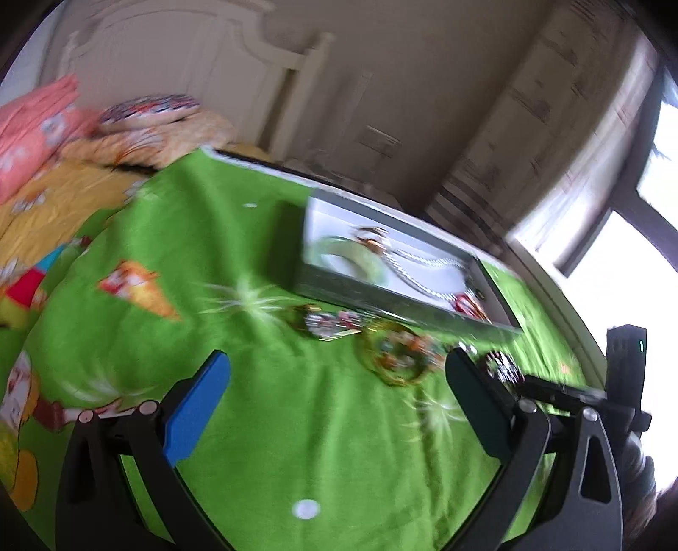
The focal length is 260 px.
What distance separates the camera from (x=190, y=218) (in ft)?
0.716

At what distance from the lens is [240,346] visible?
0.152m

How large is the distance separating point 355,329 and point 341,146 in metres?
0.978

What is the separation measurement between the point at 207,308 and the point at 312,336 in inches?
3.02

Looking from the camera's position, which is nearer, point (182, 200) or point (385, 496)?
point (385, 496)

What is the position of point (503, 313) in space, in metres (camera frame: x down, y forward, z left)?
(0.049, 0.311, -0.232)

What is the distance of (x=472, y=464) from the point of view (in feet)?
0.467

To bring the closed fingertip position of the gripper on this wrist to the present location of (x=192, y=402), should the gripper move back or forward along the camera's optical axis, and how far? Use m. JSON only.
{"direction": "back", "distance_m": 0.058}

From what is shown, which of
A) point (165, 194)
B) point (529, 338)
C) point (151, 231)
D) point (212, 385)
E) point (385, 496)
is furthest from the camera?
point (529, 338)

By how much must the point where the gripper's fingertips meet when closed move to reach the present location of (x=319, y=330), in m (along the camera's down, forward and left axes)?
(0.001, 0.051, 0.012)

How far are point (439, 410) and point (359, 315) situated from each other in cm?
10.3

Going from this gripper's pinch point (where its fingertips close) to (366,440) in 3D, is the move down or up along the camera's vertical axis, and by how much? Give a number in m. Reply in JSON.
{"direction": "down", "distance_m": 0.064}

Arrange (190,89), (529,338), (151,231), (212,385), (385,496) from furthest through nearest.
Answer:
(190,89)
(529,338)
(151,231)
(385,496)
(212,385)

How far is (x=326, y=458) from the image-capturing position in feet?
0.394

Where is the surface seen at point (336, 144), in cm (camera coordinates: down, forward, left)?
(-55.2, 97.2, 0.4)

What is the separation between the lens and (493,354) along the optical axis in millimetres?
241

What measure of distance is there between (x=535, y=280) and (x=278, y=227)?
678 millimetres

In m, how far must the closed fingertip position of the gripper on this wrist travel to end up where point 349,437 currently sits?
0.061

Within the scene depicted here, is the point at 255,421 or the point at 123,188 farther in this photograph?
the point at 123,188

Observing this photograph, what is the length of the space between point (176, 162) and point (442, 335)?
0.388 meters

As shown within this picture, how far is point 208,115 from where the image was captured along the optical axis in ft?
2.418

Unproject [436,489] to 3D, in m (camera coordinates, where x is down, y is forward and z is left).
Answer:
(0.138, 0.120, -0.065)

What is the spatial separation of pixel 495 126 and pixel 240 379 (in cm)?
104.3

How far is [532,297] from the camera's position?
51.4 centimetres

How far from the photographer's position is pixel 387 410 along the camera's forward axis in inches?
6.27

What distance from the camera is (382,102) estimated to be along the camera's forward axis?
2.852 feet

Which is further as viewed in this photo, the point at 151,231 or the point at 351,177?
the point at 351,177
